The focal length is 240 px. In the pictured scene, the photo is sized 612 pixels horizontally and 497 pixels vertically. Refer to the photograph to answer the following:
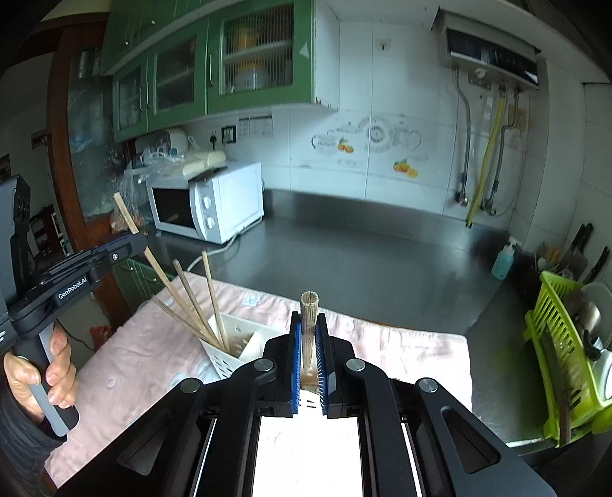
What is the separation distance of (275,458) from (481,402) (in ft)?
1.313

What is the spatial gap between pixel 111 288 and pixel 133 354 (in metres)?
1.028

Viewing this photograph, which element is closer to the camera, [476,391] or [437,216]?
[476,391]

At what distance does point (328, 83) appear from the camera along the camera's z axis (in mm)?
621

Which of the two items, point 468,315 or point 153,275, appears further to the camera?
point 153,275

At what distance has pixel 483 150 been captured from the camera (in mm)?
652

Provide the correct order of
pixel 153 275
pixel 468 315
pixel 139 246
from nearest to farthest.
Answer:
pixel 139 246, pixel 468 315, pixel 153 275

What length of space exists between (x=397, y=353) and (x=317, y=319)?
0.398 meters

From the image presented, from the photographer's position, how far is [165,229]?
3.044 ft

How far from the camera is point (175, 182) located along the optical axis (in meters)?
0.776

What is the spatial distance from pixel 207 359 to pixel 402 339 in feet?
1.337

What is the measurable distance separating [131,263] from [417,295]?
3.657 ft

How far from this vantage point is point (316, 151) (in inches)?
36.03

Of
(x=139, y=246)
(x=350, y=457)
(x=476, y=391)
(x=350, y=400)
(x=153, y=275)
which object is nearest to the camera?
(x=350, y=400)

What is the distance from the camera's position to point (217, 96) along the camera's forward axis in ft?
1.985

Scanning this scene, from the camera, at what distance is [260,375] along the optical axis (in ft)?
0.233

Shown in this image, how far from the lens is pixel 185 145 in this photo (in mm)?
1003

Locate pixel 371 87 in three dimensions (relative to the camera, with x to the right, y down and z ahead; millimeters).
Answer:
(243, -609, 714)

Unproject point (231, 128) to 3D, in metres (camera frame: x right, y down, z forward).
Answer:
(-0.347, -0.570, 0.975)

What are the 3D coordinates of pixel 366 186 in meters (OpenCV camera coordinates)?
(0.242, -0.252, 0.913)

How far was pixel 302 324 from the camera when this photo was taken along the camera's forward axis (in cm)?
11.3

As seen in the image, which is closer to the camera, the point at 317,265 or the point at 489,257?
the point at 317,265

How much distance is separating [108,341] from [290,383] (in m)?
0.603
